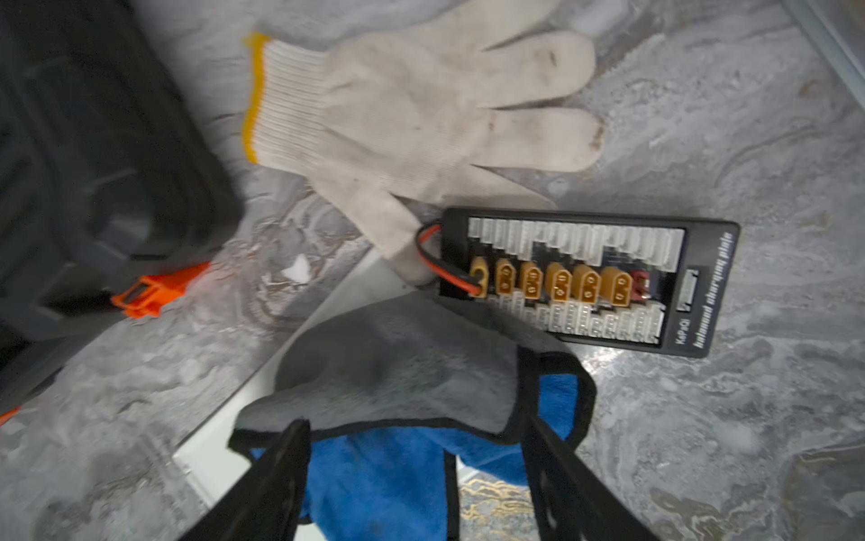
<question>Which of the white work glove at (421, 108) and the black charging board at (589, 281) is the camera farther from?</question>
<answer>white work glove</answer>
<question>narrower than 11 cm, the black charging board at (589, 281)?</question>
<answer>yes</answer>
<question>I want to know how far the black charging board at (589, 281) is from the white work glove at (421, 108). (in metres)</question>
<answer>0.134</answer>
